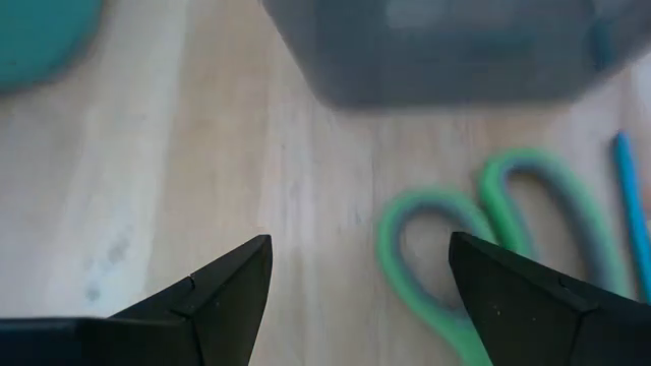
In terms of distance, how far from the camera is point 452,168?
0.13 m

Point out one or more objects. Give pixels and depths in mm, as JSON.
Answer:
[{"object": "green scissors", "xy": [383, 239], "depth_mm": 126}]

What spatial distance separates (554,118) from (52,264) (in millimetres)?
223

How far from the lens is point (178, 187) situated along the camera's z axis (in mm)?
147

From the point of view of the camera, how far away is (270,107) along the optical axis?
0.496 feet

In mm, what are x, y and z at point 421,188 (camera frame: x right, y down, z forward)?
(37, 1, 130)

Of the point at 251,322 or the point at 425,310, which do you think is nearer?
the point at 251,322

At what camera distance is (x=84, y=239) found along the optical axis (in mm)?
147

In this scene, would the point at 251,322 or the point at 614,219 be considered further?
the point at 614,219

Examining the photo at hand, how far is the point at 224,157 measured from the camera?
0.15 metres

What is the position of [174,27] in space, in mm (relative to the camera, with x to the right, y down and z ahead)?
(-82, -84, 174)

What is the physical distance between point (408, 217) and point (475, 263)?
0.04m

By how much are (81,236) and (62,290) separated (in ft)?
0.08

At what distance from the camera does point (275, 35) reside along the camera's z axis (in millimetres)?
162

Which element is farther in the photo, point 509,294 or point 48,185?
point 48,185

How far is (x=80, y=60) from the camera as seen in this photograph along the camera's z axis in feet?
0.58

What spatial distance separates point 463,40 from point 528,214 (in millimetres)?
79

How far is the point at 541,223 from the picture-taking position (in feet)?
0.40
